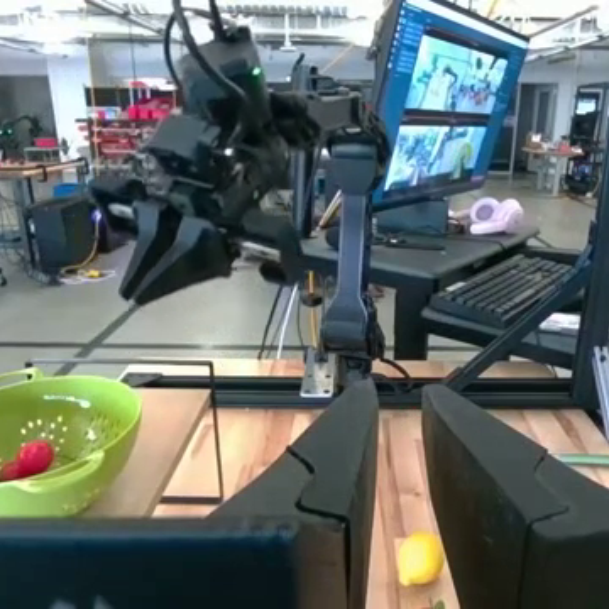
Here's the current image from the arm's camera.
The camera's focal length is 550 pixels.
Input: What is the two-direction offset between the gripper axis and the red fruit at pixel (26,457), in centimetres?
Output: Left: 27.7 cm, down: 21.1 cm.
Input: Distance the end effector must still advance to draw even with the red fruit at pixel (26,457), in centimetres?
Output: 28.1 cm.
